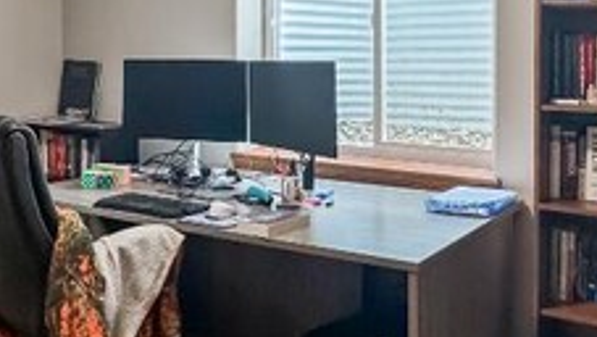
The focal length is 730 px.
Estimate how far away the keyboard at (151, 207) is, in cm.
253.3
